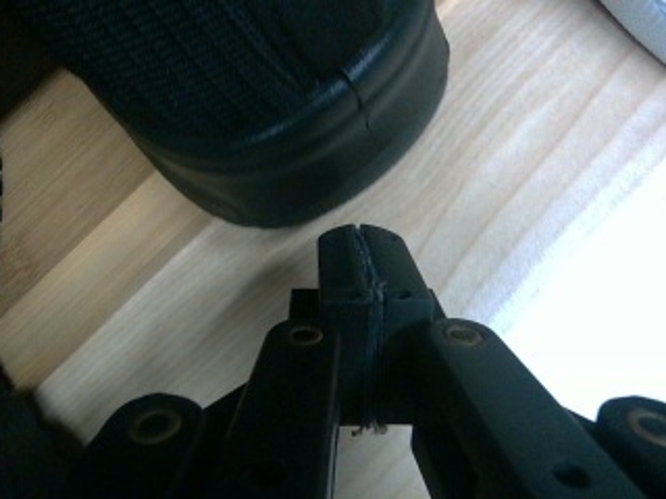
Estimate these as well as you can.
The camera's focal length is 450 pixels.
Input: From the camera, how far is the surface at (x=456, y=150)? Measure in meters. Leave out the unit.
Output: 0.136
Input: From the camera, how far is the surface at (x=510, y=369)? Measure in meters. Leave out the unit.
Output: 0.067
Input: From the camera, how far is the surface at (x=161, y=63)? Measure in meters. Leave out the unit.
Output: 0.075
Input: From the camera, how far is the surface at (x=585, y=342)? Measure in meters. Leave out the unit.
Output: 0.122
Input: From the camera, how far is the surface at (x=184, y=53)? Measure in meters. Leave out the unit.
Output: 0.074
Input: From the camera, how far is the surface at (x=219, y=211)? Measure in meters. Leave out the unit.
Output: 0.118
